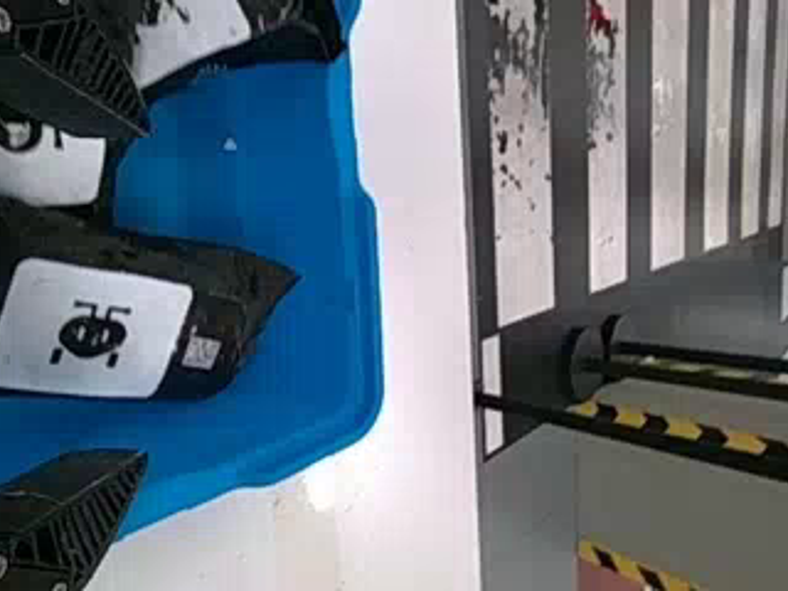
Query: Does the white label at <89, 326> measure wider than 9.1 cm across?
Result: no
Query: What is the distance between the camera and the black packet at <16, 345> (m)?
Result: 0.193 m
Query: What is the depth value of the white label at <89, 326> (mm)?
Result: 205 mm
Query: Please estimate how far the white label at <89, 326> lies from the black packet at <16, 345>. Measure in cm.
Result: 2.5 cm
